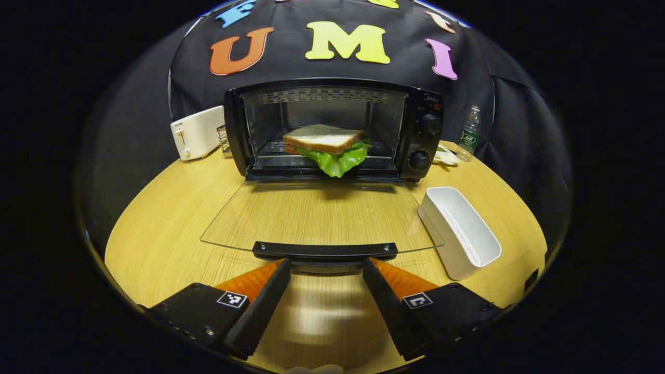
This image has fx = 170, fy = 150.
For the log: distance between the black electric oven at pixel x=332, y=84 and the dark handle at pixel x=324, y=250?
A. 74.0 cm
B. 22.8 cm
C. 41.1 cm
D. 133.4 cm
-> B
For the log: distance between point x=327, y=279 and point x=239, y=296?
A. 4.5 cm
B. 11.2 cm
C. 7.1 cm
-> B
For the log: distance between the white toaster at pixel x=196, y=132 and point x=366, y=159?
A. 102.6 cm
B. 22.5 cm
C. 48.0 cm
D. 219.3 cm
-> C
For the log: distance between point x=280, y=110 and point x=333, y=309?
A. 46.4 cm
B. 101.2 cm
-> A
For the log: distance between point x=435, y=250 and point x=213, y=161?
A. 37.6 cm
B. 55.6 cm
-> B
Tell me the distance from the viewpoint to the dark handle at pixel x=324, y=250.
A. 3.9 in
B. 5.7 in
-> B
